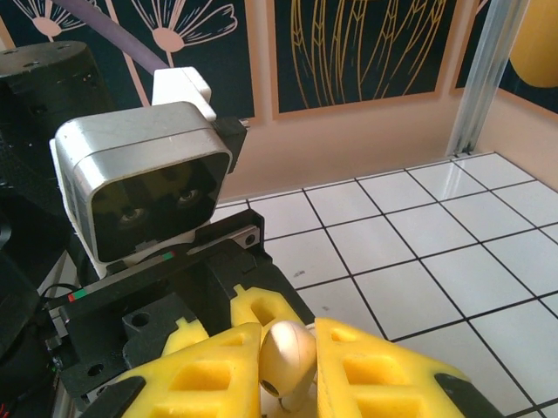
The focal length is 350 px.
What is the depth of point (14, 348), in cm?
30.7
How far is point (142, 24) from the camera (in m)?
0.47
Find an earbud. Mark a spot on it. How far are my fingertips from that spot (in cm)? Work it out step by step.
Where the fingertips would meet: pixel (286, 339), depth ≈ 9.3 cm
Earbud: pixel (288, 353), depth ≈ 8.2 cm
Ahead = object depth - fingertip depth = 8.2 - 9.3 = -1.1 cm
Right of the fingertips ≈ 0.0 cm
Down from the fingertips ≈ -0.1 cm
Distance = √(ahead² + right² + down²) = √((-1.1)² + 0.0² + (-0.1)²) = 1.1 cm
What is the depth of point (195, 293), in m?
0.15
